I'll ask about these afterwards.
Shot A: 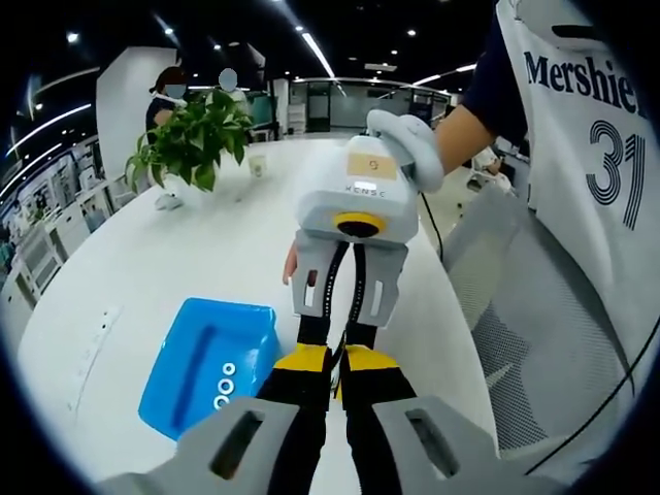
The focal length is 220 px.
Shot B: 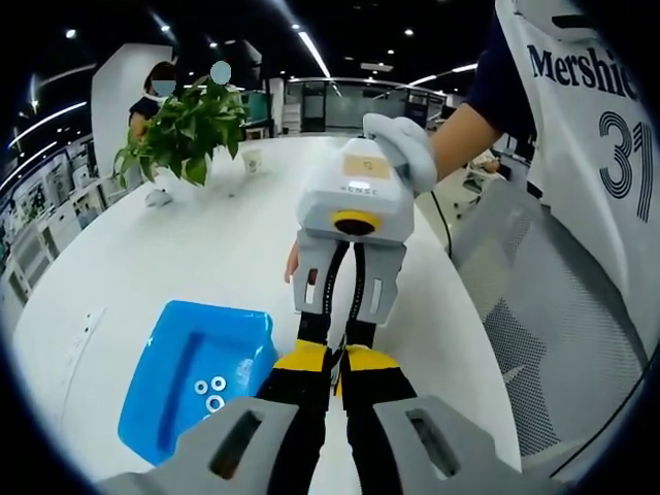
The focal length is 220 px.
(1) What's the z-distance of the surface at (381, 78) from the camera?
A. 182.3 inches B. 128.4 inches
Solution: A. 182.3 inches
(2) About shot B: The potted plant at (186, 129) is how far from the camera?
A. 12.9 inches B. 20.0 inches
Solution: A. 12.9 inches
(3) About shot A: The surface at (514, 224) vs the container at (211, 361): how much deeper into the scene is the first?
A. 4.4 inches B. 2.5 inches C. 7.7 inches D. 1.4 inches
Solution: D. 1.4 inches
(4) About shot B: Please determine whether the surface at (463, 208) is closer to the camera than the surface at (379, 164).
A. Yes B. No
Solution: B. No
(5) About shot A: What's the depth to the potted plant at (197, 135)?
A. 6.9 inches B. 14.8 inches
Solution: B. 14.8 inches
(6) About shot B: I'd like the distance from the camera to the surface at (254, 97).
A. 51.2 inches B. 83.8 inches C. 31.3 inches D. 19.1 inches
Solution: A. 51.2 inches
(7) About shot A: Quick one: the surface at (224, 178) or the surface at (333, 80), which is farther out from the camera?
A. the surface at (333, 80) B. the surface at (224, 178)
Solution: A. the surface at (333, 80)
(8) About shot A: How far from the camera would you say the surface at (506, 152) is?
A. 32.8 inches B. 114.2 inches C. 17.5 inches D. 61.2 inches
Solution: B. 114.2 inches
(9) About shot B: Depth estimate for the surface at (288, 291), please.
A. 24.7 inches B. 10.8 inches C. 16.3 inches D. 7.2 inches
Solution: B. 10.8 inches
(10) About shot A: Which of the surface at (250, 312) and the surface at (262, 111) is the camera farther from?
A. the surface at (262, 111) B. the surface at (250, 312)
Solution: A. the surface at (262, 111)
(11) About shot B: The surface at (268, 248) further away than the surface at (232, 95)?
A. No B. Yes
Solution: A. No
